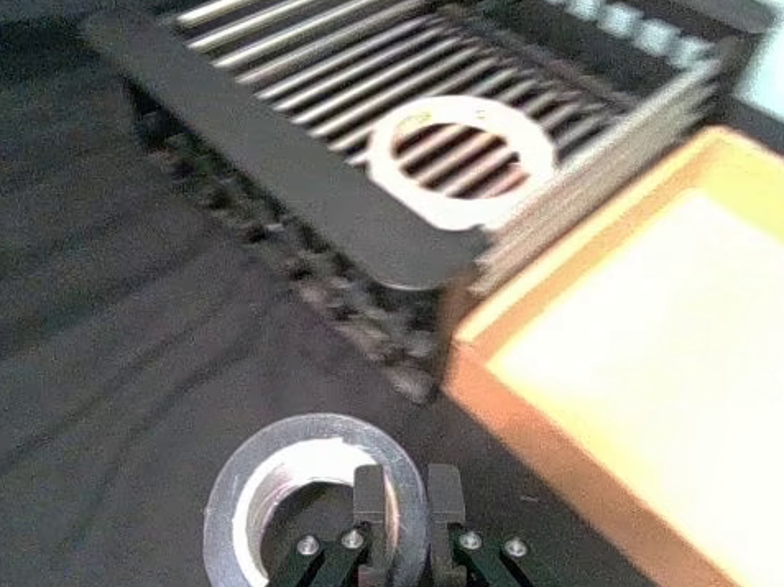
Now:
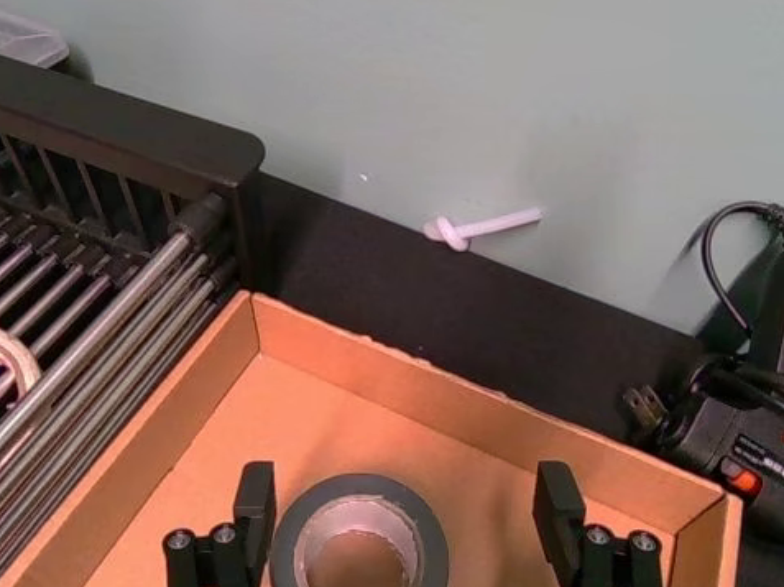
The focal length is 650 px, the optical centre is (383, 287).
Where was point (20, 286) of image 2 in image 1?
[509, 93]
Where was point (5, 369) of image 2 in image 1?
[503, 143]
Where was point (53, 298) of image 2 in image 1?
[534, 107]
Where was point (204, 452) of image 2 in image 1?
[649, 239]
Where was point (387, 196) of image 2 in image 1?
out of view
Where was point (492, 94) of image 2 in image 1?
out of view
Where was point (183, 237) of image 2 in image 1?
[711, 59]
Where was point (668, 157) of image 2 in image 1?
out of view
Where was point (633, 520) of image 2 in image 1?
out of view
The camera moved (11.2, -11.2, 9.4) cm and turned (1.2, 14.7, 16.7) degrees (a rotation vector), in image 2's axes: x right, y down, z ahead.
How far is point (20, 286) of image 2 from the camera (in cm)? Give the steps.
Match in image 1: (509, 93)
Lens distortion: small
With the camera's turn undone = (509, 93) rotated by (-1.2, -14.7, -16.7) degrees = (284, 105)
Parallax in x = 284 - 20 = 264 px
Pixels from centre = 284 - 383 = -99 px
Depth = (focal length * move right - pixels from centre * move ahead) / parallax = (650 * 11.2 - (-99) * 9.4) / 264 = (7280 - (-930.6)) / 264 = 8210.6 / 264 = 31.1 cm
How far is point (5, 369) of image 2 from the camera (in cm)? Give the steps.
Match in image 1: (503, 143)
Lens distortion: small
With the camera's turn undone = (503, 143) rotated by (-1.2, -14.7, -16.7) degrees = (293, 154)
Parallax in x = 293 - 5 = 288 px
Pixels from centre = 293 - 383 = -90 px
Depth = (focal length * move right - pixels from centre * move ahead) / parallax = (650 * 11.2 - (-90) * 9.4) / 288 = (7280 - (-846)) / 288 = 8126 / 288 = 28.2 cm
